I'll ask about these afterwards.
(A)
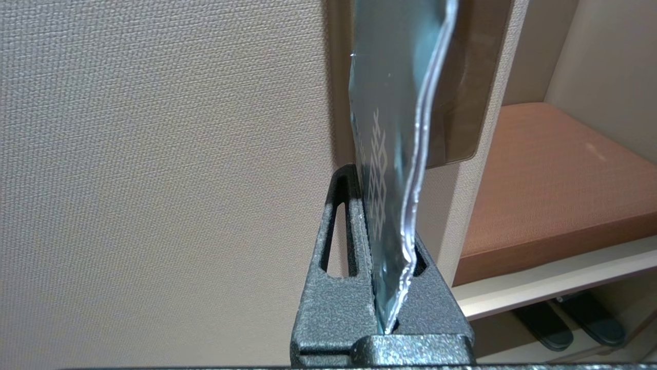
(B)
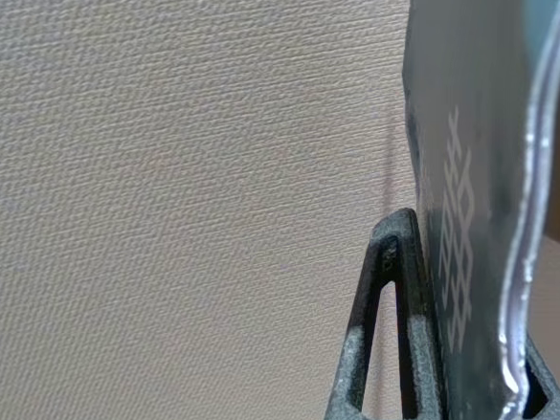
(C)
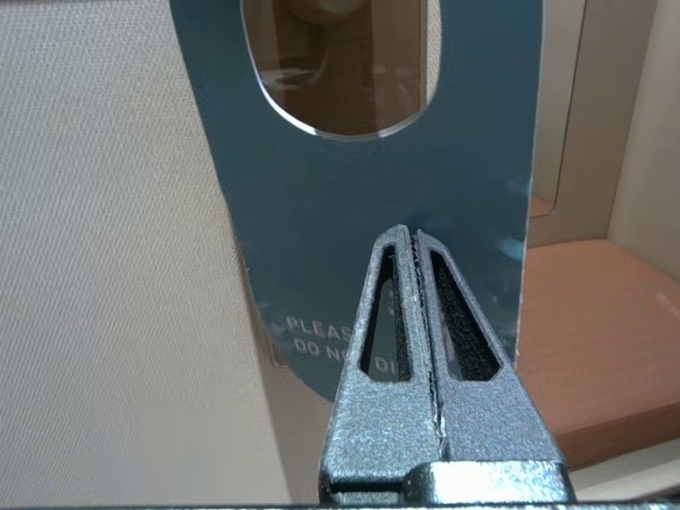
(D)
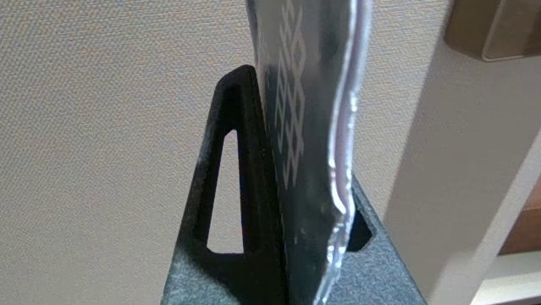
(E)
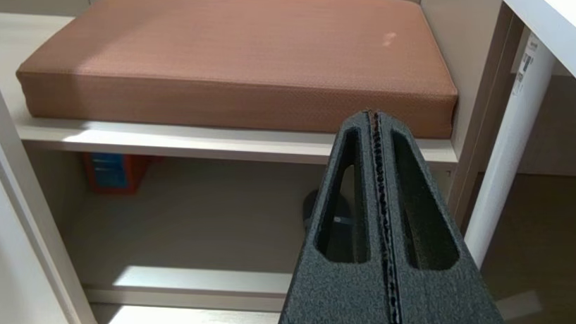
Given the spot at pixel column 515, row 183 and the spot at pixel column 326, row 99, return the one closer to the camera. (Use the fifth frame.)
the spot at pixel column 326, row 99
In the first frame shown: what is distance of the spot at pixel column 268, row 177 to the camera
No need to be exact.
7 inches
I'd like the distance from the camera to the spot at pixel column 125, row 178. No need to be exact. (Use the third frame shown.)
7 inches
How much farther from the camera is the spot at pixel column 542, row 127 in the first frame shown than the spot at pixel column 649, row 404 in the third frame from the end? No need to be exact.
10 inches
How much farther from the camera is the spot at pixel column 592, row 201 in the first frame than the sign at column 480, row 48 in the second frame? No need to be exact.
21 inches
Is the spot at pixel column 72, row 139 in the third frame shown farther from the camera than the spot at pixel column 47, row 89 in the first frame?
yep
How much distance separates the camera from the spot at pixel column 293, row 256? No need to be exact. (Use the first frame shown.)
9 inches
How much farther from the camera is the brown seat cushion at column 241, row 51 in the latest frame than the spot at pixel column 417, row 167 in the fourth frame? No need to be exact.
18 inches
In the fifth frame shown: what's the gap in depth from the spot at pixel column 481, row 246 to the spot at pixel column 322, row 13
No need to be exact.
9 inches
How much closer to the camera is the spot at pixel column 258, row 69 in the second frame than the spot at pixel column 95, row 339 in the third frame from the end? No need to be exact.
2 inches
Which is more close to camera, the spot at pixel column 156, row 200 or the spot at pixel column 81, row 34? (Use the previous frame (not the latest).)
the spot at pixel column 81, row 34
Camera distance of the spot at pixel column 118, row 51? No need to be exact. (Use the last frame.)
29 inches
